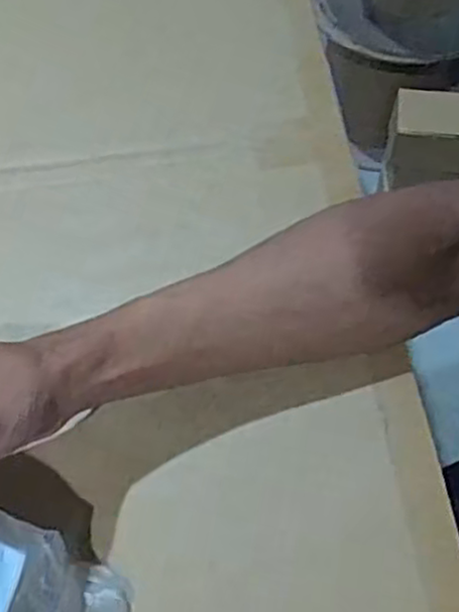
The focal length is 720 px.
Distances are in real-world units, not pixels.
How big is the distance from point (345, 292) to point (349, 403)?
72 millimetres

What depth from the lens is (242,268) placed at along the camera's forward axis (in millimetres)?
404

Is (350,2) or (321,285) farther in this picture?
(350,2)

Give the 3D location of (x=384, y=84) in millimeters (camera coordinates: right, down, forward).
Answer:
(295, -422, 1336)

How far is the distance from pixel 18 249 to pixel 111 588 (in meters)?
0.230

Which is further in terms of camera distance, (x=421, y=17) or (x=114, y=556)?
(x=421, y=17)

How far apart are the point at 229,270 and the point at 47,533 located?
0.537 feet

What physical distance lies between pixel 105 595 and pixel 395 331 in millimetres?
211

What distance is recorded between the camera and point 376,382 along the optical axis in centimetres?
44.0

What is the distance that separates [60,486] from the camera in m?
0.413

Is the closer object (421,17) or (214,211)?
(214,211)

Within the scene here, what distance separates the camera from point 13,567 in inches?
13.37

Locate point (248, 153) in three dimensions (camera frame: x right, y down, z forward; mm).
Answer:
(14, -114, 525)

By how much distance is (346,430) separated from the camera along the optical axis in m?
0.428

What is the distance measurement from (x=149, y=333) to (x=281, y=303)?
0.242ft

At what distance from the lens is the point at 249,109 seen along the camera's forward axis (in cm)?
54.5

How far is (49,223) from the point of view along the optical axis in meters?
0.503

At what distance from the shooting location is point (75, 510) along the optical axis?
1.338ft

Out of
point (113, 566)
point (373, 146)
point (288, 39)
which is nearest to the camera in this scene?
point (113, 566)

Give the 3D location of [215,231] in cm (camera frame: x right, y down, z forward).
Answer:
(-1.0, -5.3, 49.9)

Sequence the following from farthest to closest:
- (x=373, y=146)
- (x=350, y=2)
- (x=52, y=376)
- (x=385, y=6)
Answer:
(x=373, y=146), (x=350, y=2), (x=385, y=6), (x=52, y=376)

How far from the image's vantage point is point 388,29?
1.164 m

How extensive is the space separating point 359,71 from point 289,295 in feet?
3.434
